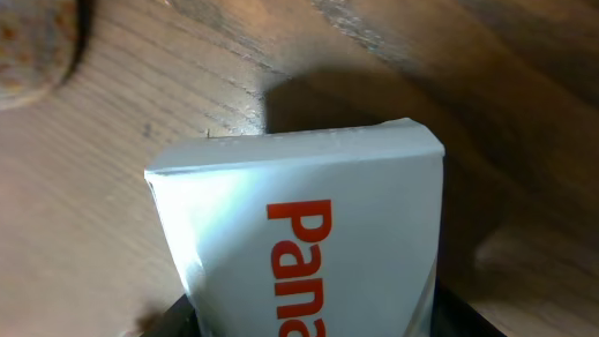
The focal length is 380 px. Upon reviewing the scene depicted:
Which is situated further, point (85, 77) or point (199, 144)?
point (85, 77)

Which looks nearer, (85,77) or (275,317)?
(275,317)

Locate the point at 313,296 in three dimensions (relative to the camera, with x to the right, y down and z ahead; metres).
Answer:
(0.003, 0.024, 0.070)

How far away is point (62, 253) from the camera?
146mm

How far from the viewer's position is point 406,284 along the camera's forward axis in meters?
0.07

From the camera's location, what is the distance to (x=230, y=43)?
0.09 metres

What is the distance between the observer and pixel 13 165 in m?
0.14

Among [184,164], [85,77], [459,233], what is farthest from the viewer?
[85,77]

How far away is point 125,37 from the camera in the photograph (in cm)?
10.5

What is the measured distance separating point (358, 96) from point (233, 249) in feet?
0.15

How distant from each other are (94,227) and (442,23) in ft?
0.42

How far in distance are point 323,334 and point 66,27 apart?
0.333 feet

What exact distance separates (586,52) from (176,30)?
0.305ft

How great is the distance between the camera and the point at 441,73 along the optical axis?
0.261ft

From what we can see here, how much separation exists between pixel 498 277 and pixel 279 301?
0.06m

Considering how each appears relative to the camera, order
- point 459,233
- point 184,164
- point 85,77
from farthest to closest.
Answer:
point 85,77 → point 459,233 → point 184,164

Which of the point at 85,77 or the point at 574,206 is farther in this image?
the point at 85,77

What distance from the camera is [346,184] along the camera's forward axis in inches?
2.53

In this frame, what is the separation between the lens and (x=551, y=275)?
0.08 meters

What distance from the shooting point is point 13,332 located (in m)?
0.18

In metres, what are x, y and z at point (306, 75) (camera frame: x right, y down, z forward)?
(0.002, -0.022, 0.090)

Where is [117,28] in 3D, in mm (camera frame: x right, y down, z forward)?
(-51, -39, 105)

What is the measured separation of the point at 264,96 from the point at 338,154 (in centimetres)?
3.8
